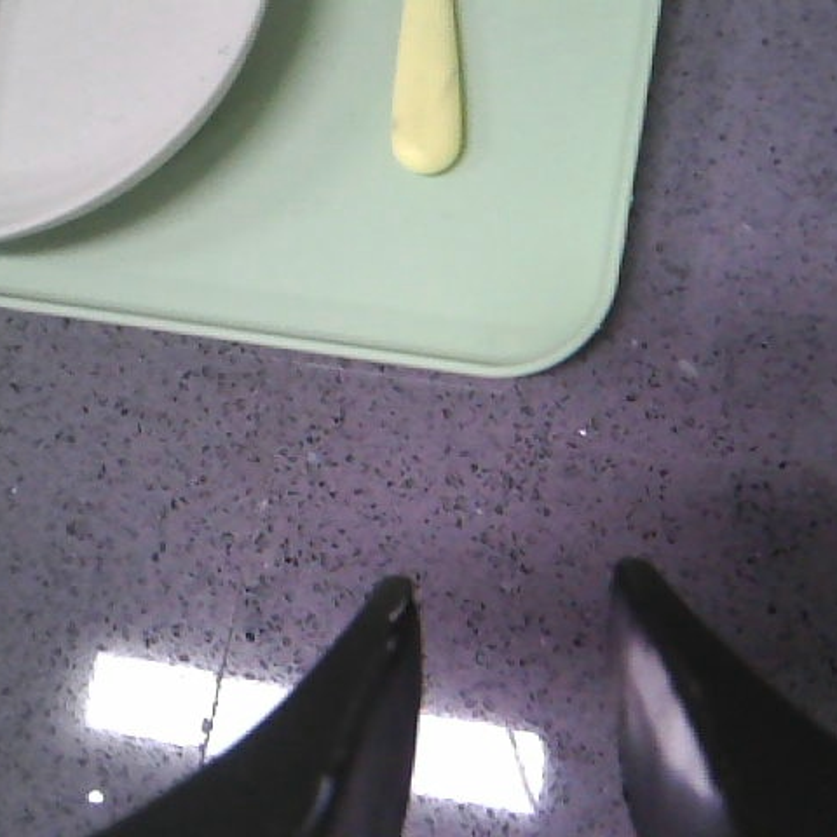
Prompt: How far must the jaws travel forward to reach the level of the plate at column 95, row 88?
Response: 0.205 meters

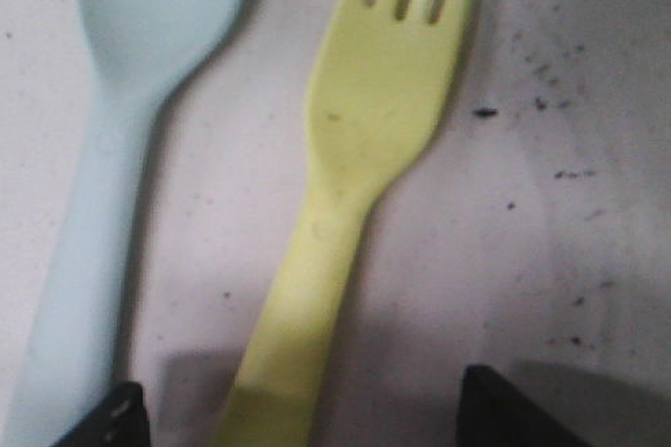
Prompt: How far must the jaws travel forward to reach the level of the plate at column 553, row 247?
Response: 0.015 meters

